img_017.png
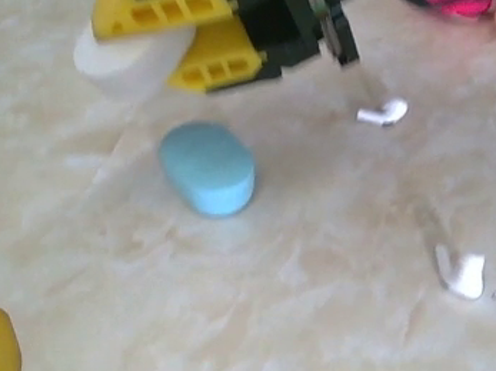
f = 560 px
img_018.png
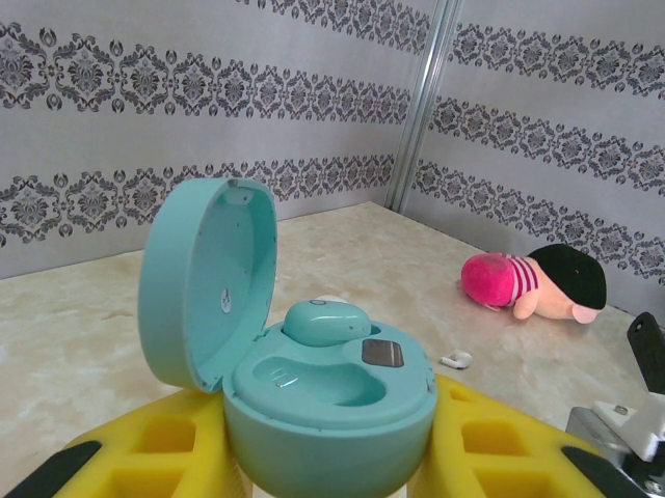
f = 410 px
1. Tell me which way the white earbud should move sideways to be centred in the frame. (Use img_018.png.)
left
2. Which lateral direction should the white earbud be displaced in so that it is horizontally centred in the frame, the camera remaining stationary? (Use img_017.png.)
left
